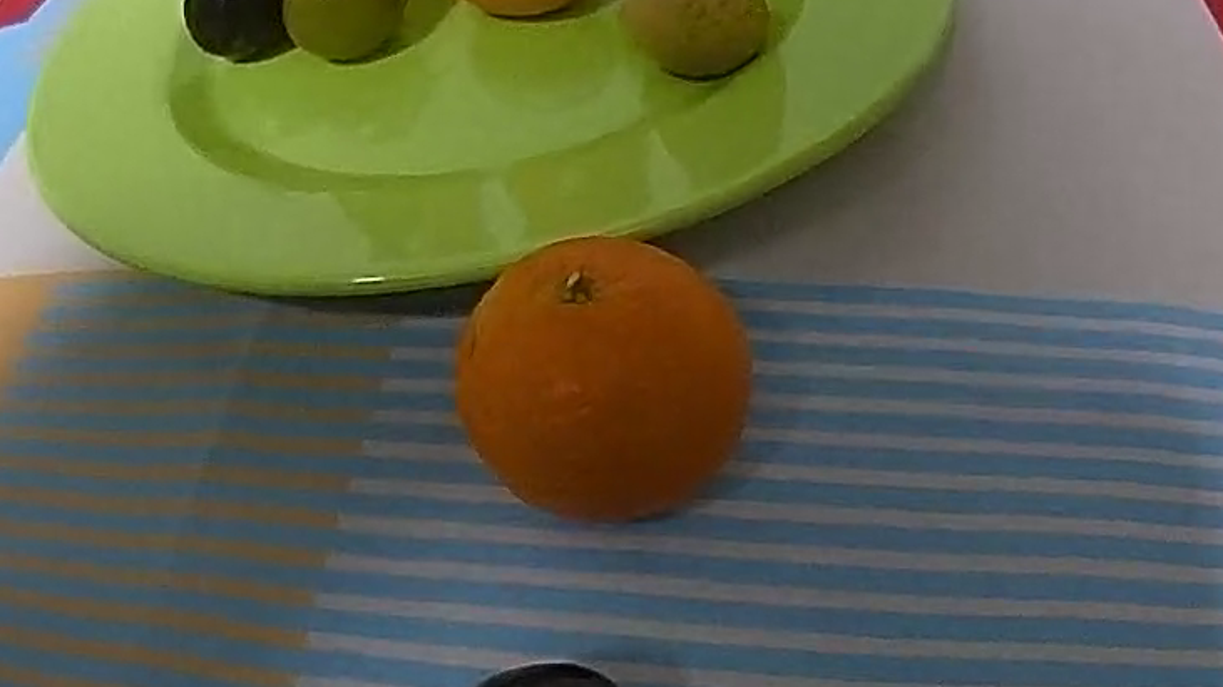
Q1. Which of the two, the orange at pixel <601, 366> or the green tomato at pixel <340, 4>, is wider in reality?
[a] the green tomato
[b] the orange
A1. [b] the orange

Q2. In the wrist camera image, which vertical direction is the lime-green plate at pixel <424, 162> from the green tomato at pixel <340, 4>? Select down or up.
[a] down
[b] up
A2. [a] down

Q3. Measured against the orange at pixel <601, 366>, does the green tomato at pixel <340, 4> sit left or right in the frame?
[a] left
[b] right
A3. [a] left

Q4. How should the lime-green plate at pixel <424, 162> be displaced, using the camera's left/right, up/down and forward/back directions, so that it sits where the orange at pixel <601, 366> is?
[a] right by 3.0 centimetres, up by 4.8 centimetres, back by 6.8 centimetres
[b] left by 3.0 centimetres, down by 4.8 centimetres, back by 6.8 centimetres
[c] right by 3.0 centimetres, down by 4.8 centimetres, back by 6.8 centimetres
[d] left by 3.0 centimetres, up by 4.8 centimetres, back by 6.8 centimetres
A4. [c] right by 3.0 centimetres, down by 4.8 centimetres, back by 6.8 centimetres

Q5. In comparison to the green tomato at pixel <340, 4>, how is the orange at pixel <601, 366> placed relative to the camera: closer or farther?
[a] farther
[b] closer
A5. [b] closer

